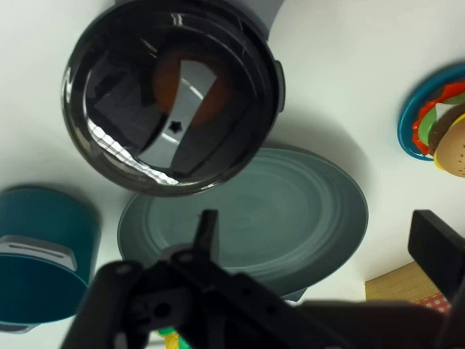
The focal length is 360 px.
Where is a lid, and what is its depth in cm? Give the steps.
Pixel: (126, 131)
Opposite edges: (61, 98), (283, 98)
Apparent size = 283 - 61 = 222 px
Physical size ~ 11.9 cm
Depth = focal length * physical size / apparent size = 360 * 11.9 / 222 = 19.3 cm
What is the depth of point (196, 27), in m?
0.174
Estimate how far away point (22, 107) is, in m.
0.282
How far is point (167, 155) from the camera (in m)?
0.211
